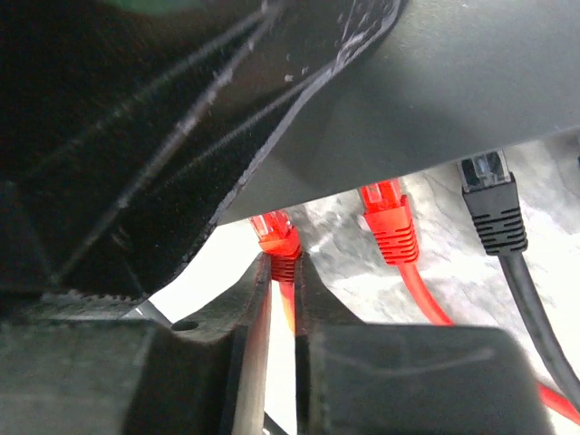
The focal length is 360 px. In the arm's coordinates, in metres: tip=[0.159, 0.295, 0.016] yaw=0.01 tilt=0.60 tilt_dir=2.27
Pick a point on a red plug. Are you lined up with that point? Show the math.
Red plug: pixel (276, 236)
Where the gripper would land if lowered straight down: (283, 260)
Gap right in the image: about 0.000 m
Gap up in the image: about 0.013 m
Image right, in the arm's axes = (cos(yaw), sin(yaw)) = (cos(0.01), sin(0.01)) = (1.000, 0.010)
Image up, in the arm's axes = (-sin(yaw), cos(yaw)) = (-0.010, 1.000)
Move = gap right * image right + gap up * image up = 0.000 * (1.000, 0.010) + 0.013 * (-0.010, 1.000) = (0.000, 0.013) m
Target = tip + move = (0.159, 0.295) + (0.000, 0.013) = (0.159, 0.308) m
Distance to move = sqrt(0.000^2 + 0.013^2) = 0.013 m
Lined up (within 0.02 m)? 0.013 < 0.02, so yes
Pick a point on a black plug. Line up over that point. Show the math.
Black plug: pixel (489, 196)
Where the gripper would land if lowered straight down: (283, 260)
Gap right in the image: about 0.070 m
Gap up in the image: about 0.040 m
Image right, in the arm's axes = (cos(yaw), sin(yaw)) = (cos(0.01), sin(0.01)) = (1.000, 0.010)
Image up, in the arm's axes = (-sin(yaw), cos(yaw)) = (-0.010, 1.000)
Move = gap right * image right + gap up * image up = 0.070 * (1.000, 0.010) + 0.040 * (-0.010, 1.000) = (0.070, 0.041) m
Target = tip + move = (0.159, 0.295) + (0.070, 0.041) = (0.229, 0.336) m
Distance to move = sqrt(0.070^2 + 0.041^2) = 0.081 m
Lined up before the move (within 0.02 m)? 0.081 >= 0.02, so no
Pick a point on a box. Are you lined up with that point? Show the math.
Box: pixel (453, 91)
Where the gripper would land if lowered straight down: (283, 260)
Gap right in the image: about 0.056 m
Gap up in the image: about 0.070 m
Image right, in the arm's axes = (cos(yaw), sin(yaw)) = (cos(0.01), sin(0.01)) = (1.000, 0.010)
Image up, in the arm's axes = (-sin(yaw), cos(yaw)) = (-0.010, 1.000)
Move = gap right * image right + gap up * image up = 0.056 * (1.000, 0.010) + 0.070 * (-0.010, 1.000) = (0.055, 0.071) m
Target = tip + move = (0.159, 0.295) + (0.055, 0.071) = (0.214, 0.366) m
Distance to move = sqrt(0.055^2 + 0.071^2) = 0.090 m
Lined up (within 0.02 m)? 0.090 >= 0.02, so no
